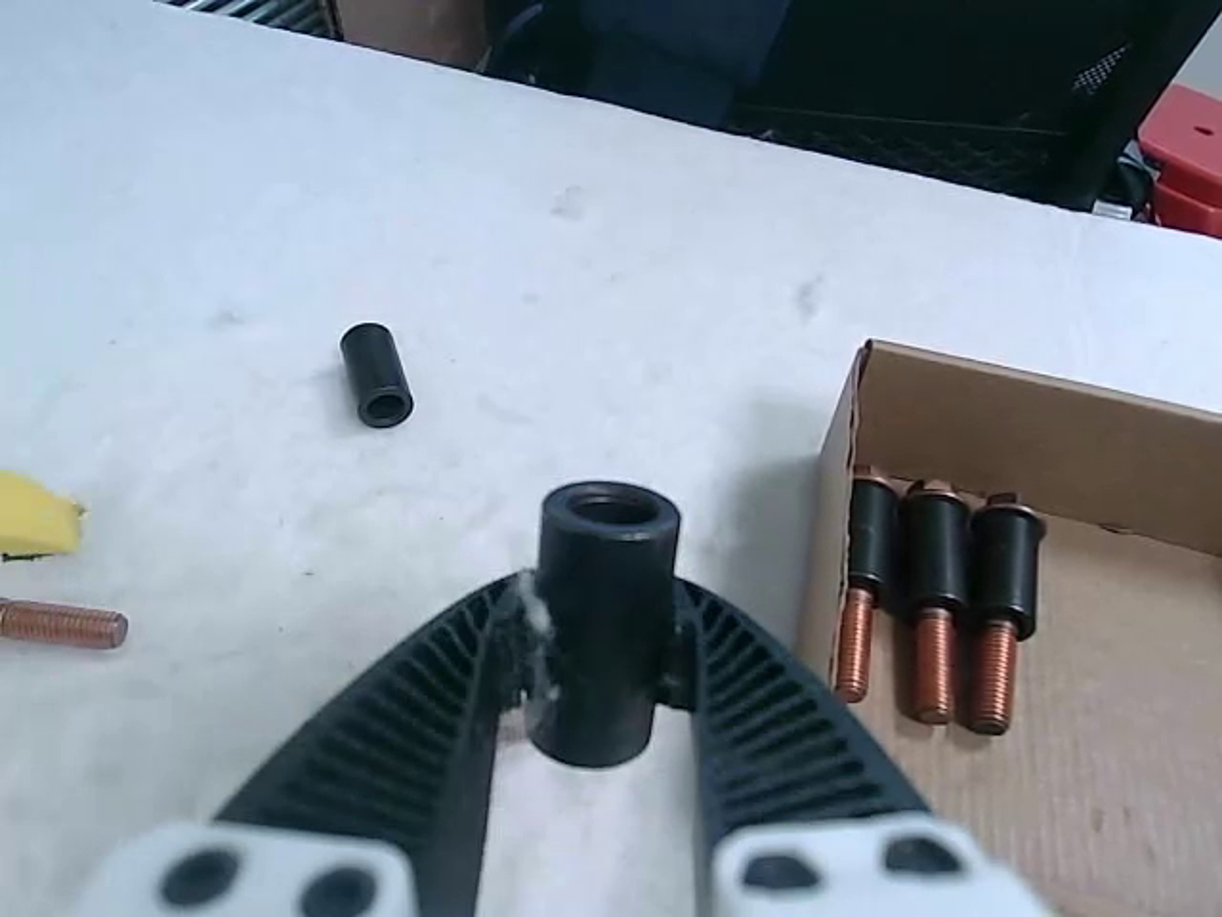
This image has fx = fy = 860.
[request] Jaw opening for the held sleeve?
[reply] It measures about 0.02 m.
